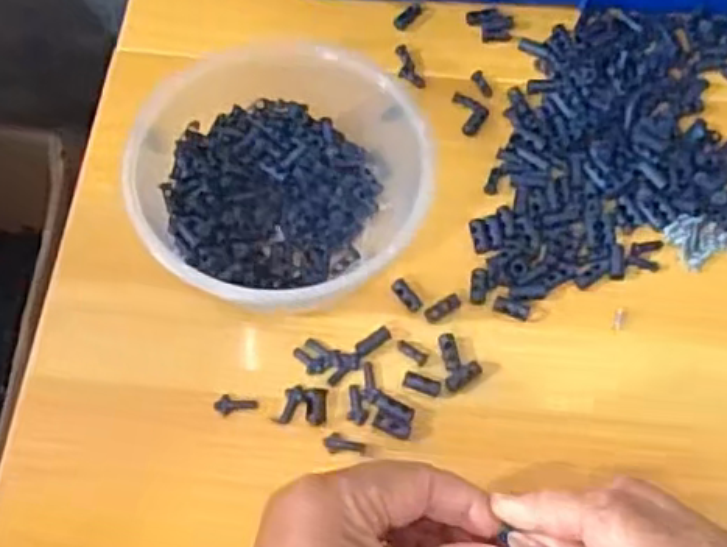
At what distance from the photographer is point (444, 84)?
512 mm

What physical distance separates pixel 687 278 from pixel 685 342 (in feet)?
0.12

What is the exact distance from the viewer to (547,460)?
41.8 cm

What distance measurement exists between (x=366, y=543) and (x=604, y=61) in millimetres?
329

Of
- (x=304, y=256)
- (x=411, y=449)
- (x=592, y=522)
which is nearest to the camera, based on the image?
(x=592, y=522)

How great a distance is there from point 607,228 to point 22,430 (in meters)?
0.31

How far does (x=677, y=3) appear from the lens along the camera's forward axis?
21.24 inches

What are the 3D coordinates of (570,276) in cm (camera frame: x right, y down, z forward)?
(10.6, 0.2, 45.9)

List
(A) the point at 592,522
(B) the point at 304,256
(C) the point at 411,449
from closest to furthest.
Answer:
(A) the point at 592,522 → (C) the point at 411,449 → (B) the point at 304,256

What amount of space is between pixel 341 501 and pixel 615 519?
0.10 metres

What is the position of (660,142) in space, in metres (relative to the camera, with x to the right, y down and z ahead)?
(0.162, -0.071, 0.491)

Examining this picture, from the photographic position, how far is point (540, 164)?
487 mm

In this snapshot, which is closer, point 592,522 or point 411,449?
point 592,522

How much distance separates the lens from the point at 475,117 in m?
0.50

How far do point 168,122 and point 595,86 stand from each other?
0.24 m

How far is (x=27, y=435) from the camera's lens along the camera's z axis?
42.5cm

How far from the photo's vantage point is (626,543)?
0.30 m

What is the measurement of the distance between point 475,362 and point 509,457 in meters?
0.05

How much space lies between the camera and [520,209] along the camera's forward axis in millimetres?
472

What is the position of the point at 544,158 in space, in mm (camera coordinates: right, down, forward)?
(98, -62, 487)

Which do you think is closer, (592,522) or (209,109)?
(592,522)

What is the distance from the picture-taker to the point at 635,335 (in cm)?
44.5
